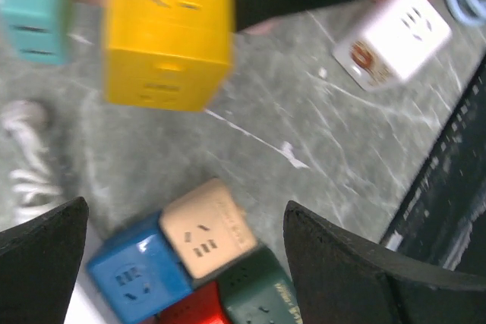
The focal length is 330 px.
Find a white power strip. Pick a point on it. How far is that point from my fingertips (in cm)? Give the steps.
Where the fingertips would meet: pixel (185, 206), depth ≈ 14.9 cm
White power strip: pixel (402, 33), depth ≈ 25.4 cm
Forward = object depth - fingertip depth = 25.4 - 14.9 = 10.5 cm
Right of the fingertips ≈ 16.5 cm
Down from the fingertips ≈ -12.3 cm
Straight-line distance = sqrt(forward^2 + right^2 + down^2) = sqrt(10.5^2 + 16.5^2 + (-12.3)^2) = 23.1 cm
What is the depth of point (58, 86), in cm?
28.8
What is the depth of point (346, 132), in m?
0.314
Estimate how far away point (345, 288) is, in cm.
8.5
